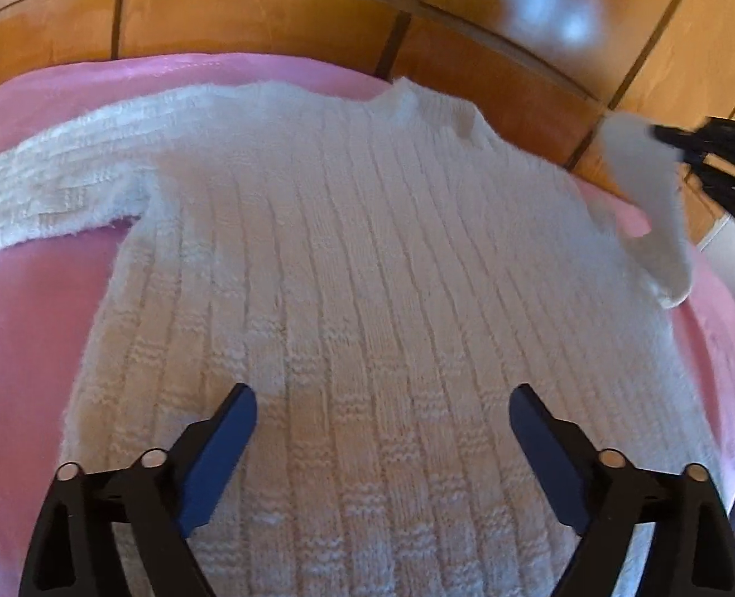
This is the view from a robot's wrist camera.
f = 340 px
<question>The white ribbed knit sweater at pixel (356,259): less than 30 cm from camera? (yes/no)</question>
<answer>Yes</answer>
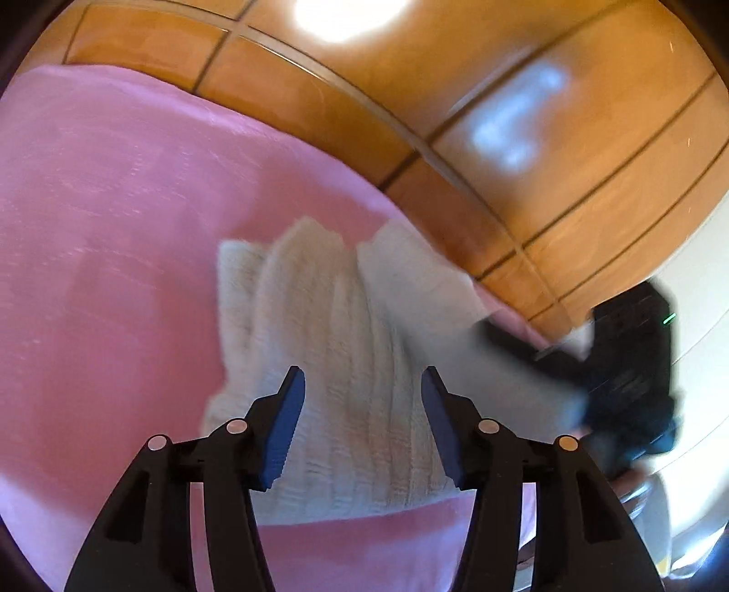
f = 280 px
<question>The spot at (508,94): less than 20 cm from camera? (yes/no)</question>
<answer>No</answer>
